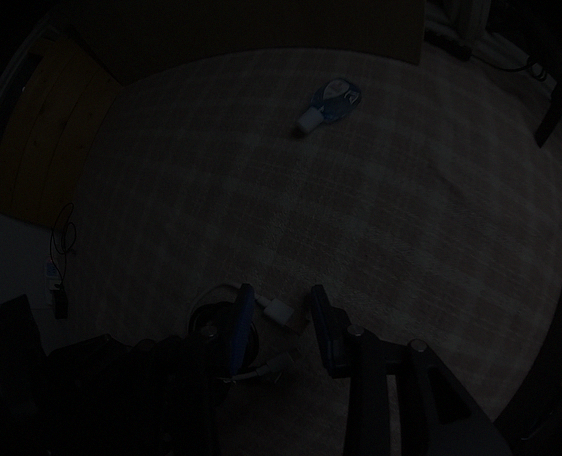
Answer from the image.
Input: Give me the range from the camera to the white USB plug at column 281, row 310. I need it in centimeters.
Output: 13.2 cm
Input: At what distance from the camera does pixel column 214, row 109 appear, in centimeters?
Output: 18.3 cm
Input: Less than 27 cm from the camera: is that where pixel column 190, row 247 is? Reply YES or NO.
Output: YES
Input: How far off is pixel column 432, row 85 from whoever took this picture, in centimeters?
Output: 11.8 cm
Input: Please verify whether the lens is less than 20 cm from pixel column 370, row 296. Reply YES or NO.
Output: YES
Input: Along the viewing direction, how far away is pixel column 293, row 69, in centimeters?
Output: 16.1 cm
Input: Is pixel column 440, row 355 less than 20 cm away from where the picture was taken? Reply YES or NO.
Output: YES
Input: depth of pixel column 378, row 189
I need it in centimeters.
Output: 12.9 cm
